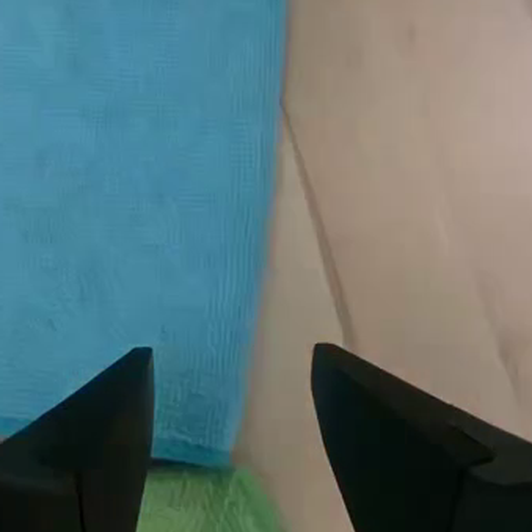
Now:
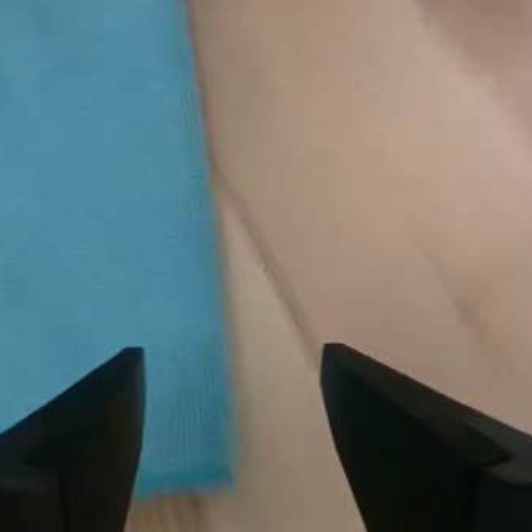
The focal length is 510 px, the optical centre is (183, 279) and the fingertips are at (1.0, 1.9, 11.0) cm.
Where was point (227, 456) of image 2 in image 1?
[231, 442]
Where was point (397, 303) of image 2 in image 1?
[443, 330]
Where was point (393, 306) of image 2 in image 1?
[437, 332]
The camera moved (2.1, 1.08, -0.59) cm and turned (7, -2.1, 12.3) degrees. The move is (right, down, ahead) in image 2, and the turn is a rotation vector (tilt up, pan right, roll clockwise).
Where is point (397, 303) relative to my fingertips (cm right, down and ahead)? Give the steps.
Match in image 1: (443, 330)
Lens distortion: small
Without the rotation = (443, 330) rotated by (-7, 2.1, -12.3) degrees = (482, 334)
Disparity in x = 482 − 397 = 85 px
Pixels from centre = 482 − 183 = 299 px
Depth = (focal length × move right − pixels from centre × move ahead) / disparity = (510 × 2.1 − 299 × (-0.59)) / 85 = (1071 − (-176.41)) / 85 = 1247.41 / 85 = 14.7 cm
Right of the camera = (x − centre x) × depth / focal length = (397 − 183) × 14.7 / 510 = 6.2 cm
Down from the camera = (y − centre y) × depth / focal length = (303 − 279) × 14.7 / 510 = 0.7 cm
From the fingertips = (right, down, depth) − fingertips = (6.2, 0.7, 14.7) − (1.0, 1.9, 11.0) = (5.2, -1.2, 3.7) cm
Between the fingers? no
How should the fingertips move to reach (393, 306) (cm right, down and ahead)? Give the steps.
Match in image 1: (437, 332)
Lens distortion: small
Without the rotation = (437, 332) rotated by (-7, 2.1, -12.3) degrees = (477, 337)
Disparity in x = 477 − 393 = 84 px
Pixels from centre = 477 − 183 = 294 px
Depth = (focal length × move right − pixels from centre × move ahead) / disparity = (510 × 2.1 − 294 × (-0.59)) / 84 = (1071 − (-173.46)) / 84 = 1244.46 / 84 = 14.8 cm
Right of the camera = (x − centre x) × depth / focal length = (393 − 183) × 14.8 / 510 = 6.1 cm
Down from the camera = (y − centre y) × depth / focal length = (306 − 279) × 14.8 / 510 = 0.8 cm
From the fingertips = (right, down, depth) − fingertips = (6.1, 0.8, 14.8) − (1.0, 1.9, 11.0) = (5.1, -1.1, 3.8) cm
Between the fingers? no
